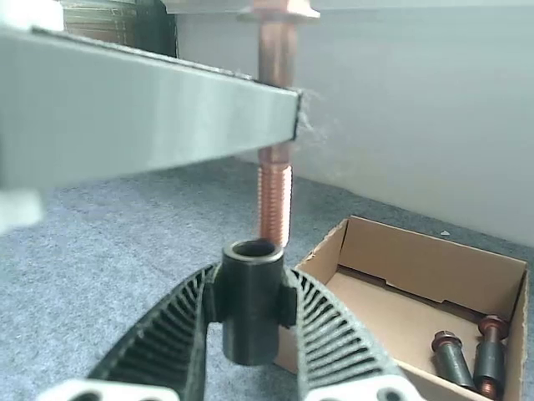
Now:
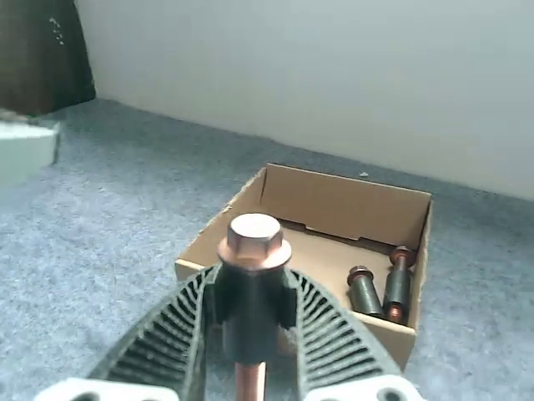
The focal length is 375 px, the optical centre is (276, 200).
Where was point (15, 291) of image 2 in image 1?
[113, 312]
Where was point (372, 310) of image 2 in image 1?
[463, 382]
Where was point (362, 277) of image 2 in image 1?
[449, 344]
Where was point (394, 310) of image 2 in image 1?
[486, 385]
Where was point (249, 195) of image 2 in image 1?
[331, 244]
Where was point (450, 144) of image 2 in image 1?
out of view
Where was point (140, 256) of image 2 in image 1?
hidden
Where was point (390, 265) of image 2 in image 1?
[480, 335]
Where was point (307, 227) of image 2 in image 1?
[387, 283]
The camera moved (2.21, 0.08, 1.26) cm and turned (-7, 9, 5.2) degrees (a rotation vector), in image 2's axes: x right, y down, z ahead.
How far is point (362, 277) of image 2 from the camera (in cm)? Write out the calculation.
In image 1: (449, 344)
Lens distortion: small
Corrected for the turn = (449, 344) rotated by (7, -9, -5.2) degrees = (386, 275)
Parallax in x = 386 − 362 = 24 px
Pixels from centre = 386 − 276 = 110 px
Depth = (focal length × move right − pixels from centre × move ahead) ÷ parallax = (375 × 2.21 − 110 × 1.26) ÷ 24 = (828.75 − 138.6) ÷ 24 = 690.15 ÷ 24 = 28.8 cm
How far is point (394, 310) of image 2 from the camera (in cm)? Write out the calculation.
In image 1: (486, 385)
Lens distortion: small
Corrected for the turn = (486, 385) rotated by (7, -9, -5.2) degrees = (419, 306)
Parallax in x = 419 − 394 = 25 px
Pixels from centre = 419 − 276 = 143 px
Depth = (focal length × move right − pixels from centre × move ahead) ÷ parallax = (375 × 2.21 − 143 × 1.26) ÷ 25 = (828.75 − 180.18) ÷ 25 = 648.57 ÷ 25 = 25.9 cm
